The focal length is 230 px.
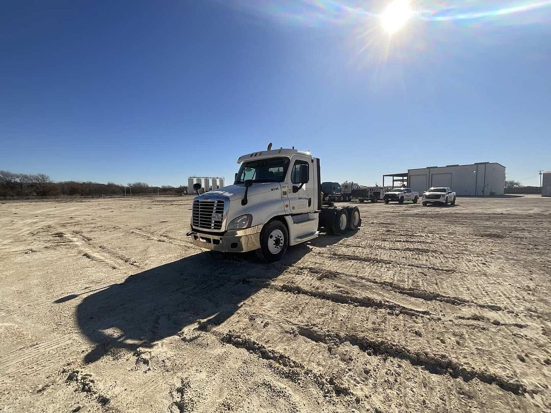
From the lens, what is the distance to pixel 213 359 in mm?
2557

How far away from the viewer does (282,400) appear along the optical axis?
6.63ft

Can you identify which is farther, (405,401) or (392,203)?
(392,203)

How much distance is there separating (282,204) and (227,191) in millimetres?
1453

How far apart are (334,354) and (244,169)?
5.55 meters

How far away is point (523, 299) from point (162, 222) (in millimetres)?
14611

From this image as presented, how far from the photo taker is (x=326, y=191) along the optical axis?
38.5ft

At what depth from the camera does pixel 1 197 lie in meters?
38.9

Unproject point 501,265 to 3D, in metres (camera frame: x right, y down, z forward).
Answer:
(5.10, 1.34, 5.22)

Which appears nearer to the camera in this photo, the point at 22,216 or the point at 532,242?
the point at 532,242

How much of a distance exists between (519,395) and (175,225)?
42.2 ft

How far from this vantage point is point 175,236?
9.46m

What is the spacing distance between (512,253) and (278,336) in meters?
7.15

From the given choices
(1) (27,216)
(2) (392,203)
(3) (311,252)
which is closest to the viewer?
(3) (311,252)

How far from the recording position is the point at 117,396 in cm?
211

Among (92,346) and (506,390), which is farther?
(92,346)

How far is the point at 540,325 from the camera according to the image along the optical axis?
9.79 ft

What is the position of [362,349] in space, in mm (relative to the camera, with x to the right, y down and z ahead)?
(991, 1630, 2635)

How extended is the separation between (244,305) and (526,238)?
10008 mm

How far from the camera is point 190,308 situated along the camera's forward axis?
12.2 feet

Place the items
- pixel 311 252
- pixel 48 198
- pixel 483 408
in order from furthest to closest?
1. pixel 48 198
2. pixel 311 252
3. pixel 483 408

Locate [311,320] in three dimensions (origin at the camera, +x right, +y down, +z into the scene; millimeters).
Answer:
(504, 1598, 3242)

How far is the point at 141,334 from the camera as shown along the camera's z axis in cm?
303
